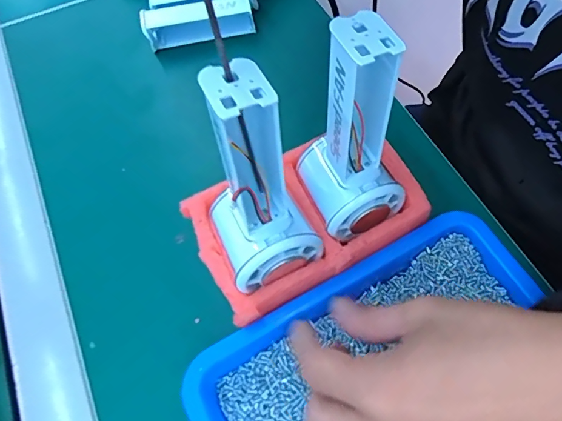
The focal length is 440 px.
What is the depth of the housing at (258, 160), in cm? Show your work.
Edge pixels: (209, 65), (272, 273)
Actual size: about 11.2 cm
Size in pixels = sqrt((272 - 209)^2 + (273 - 65)^2) = 217 px
Distance from the camera = focal length * actual size / size in pixels = 440 * 11.2 / 217 = 22.7 cm
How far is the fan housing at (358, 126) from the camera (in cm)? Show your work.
Edge pixels: (352, 15), (351, 239)
Actual size: about 12.9 cm
Size in pixels = sqrt((352 - 351)^2 + (239 - 15)^2) = 224 px
Distance from the camera = focal length * actual size / size in pixels = 440 * 12.9 / 224 = 25.3 cm
